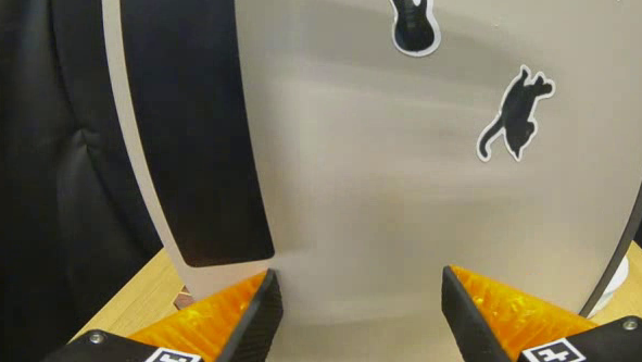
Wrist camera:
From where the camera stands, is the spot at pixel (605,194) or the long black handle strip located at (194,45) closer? The long black handle strip located at (194,45).
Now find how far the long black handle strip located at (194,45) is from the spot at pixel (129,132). 4.5cm.
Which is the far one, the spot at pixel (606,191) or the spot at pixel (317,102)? The spot at pixel (606,191).
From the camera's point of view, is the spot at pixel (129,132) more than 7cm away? Yes.
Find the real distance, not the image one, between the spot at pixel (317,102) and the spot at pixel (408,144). 3.9cm.
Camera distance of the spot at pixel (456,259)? 15.5cm.
